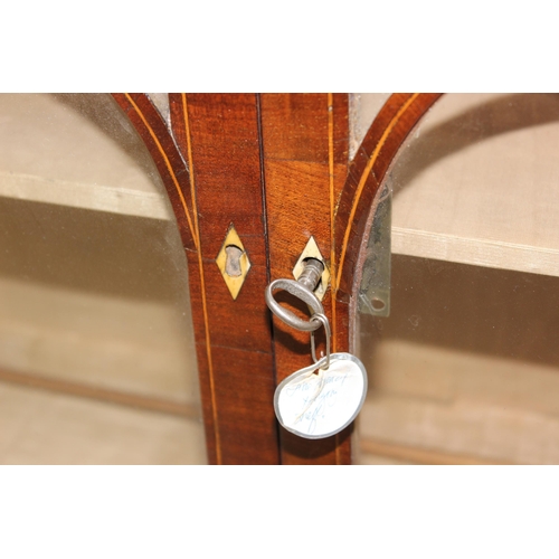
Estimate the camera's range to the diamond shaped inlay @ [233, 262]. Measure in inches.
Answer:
22.2 in
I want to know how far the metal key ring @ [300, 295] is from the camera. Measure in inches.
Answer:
20.8 in
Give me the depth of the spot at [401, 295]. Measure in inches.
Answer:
22.1 in
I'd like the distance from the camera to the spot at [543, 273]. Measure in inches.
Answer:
20.9 in
